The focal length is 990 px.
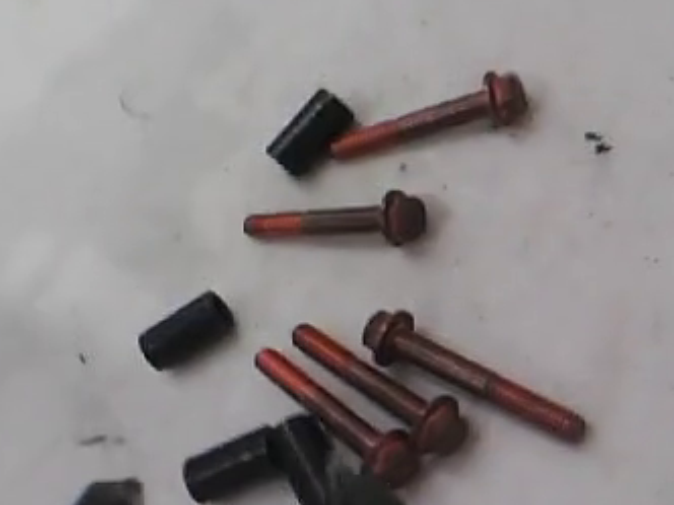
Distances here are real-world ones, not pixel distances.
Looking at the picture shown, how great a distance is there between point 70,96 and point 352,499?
337 mm

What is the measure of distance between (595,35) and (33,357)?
229 millimetres

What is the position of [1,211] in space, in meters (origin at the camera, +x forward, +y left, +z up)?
(0.402, 0.140, 0.017)

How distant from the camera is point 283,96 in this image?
14.39 inches

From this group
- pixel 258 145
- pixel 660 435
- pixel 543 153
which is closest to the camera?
pixel 660 435

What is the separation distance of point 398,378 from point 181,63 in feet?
0.531

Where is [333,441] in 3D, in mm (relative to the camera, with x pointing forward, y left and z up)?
(305, 1, -58)

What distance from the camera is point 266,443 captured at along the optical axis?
0.992 ft

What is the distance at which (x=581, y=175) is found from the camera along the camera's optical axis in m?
0.311

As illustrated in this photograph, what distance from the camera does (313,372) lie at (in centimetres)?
32.3

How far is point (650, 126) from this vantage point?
30.8cm

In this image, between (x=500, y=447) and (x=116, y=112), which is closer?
(x=500, y=447)

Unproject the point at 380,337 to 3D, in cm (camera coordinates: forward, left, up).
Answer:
(30.3, -1.3, -2.6)

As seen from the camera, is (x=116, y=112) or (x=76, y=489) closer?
(x=76, y=489)

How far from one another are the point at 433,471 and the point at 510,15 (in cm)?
15.3

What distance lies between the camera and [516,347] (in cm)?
30.1

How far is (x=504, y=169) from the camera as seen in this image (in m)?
0.322

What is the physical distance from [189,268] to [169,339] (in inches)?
1.32

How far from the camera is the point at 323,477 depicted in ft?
0.970

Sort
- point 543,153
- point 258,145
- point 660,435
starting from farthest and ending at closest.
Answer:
1. point 258,145
2. point 543,153
3. point 660,435

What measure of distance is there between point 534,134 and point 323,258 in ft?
0.256

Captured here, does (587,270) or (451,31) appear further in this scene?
(451,31)

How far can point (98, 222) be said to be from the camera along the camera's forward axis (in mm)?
379
